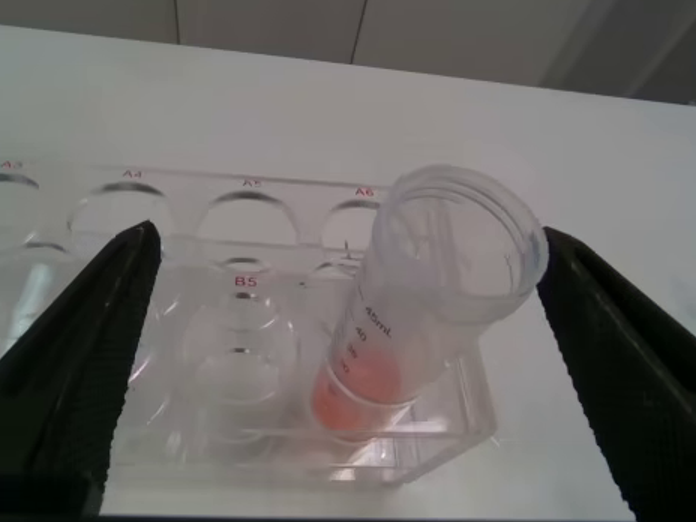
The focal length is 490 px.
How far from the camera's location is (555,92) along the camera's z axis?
326 millimetres

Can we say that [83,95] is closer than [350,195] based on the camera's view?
No

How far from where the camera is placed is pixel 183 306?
0.128m

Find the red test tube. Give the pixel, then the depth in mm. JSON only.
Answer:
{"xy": [429, 314], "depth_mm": 90}

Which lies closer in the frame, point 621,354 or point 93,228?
point 621,354

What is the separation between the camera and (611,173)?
294mm

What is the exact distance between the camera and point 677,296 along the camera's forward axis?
252 millimetres

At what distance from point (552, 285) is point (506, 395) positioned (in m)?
0.103

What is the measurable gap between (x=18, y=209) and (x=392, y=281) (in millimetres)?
108

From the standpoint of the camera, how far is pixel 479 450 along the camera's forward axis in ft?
0.616

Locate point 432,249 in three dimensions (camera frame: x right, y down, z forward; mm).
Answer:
(15, -2, 91)

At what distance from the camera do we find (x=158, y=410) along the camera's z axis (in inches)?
6.30

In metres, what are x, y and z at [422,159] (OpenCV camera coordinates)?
(0.040, -0.055, 0.269)

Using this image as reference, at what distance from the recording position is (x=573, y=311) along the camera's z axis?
0.345 feet

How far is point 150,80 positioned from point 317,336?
0.673 ft

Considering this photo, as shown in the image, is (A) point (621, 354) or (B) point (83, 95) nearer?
(A) point (621, 354)

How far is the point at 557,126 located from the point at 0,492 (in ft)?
1.057

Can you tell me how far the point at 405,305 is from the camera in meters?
0.091
